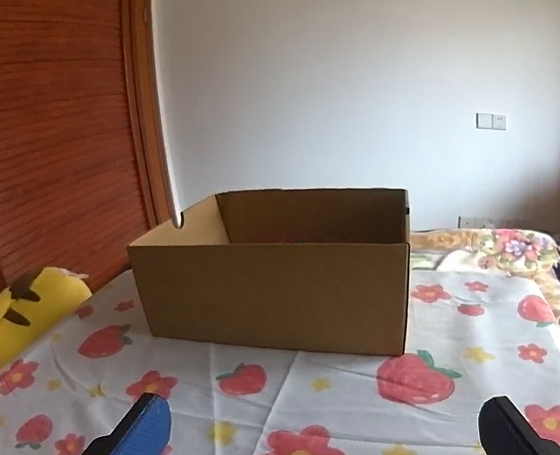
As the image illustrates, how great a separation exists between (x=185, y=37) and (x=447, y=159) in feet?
5.65

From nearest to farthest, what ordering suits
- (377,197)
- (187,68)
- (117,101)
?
(377,197)
(117,101)
(187,68)

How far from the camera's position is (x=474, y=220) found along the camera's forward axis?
197.3 cm

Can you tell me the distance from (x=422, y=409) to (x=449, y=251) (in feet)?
3.33

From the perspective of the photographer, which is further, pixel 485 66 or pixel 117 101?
pixel 485 66

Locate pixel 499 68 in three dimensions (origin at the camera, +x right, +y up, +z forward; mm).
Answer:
(1135, 918, 1660)

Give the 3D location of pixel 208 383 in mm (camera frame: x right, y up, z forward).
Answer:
(-74, -152, 346)

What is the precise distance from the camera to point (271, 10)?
1.92 m

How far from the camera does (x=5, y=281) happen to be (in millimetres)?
740

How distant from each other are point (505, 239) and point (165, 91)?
2099mm

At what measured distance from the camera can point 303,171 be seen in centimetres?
218.7

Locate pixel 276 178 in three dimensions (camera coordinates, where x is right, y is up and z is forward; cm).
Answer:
(-2.1, 29.7, 225.0)

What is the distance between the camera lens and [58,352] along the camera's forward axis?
424mm

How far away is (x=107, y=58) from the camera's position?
1.09 meters

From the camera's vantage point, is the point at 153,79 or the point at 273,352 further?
the point at 153,79

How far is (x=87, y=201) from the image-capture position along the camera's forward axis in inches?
41.04

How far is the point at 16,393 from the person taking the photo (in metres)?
0.34

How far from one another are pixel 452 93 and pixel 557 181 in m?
0.79

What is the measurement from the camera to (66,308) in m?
0.69

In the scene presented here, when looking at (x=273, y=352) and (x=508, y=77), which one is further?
(x=508, y=77)

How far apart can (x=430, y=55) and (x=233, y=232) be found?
1.71 metres

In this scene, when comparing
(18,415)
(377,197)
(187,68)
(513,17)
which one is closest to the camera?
(18,415)

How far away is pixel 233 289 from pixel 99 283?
87.2 cm
